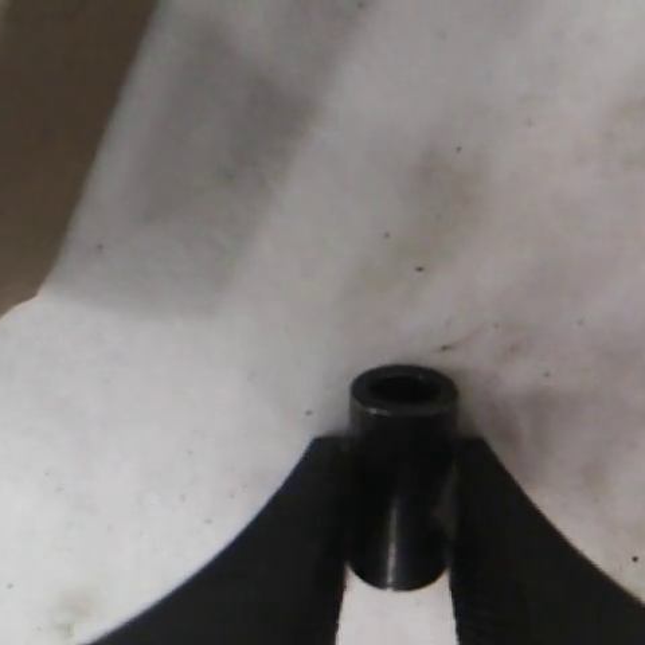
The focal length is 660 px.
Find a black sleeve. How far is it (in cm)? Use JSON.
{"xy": [403, 473], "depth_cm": 10.4}
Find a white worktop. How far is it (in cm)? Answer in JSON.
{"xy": [602, 202], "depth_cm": 10.3}
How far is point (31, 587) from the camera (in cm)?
13.5
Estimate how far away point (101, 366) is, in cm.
11.7
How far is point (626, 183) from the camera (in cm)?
10.2
